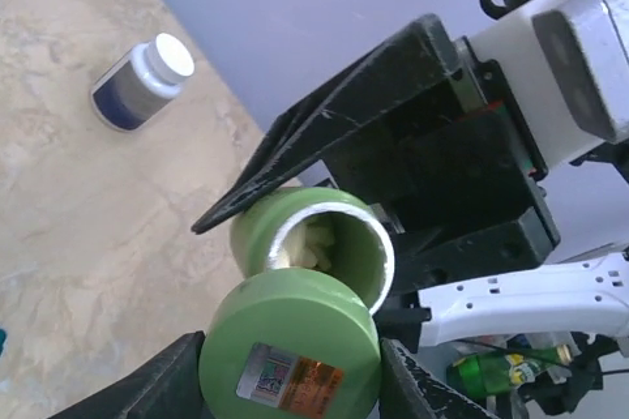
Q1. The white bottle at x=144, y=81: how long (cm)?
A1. 9.5 cm

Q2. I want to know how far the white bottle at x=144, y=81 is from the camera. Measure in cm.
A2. 41.1 cm

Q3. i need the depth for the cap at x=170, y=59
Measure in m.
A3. 0.410 m

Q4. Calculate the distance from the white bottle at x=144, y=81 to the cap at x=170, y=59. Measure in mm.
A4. 28 mm

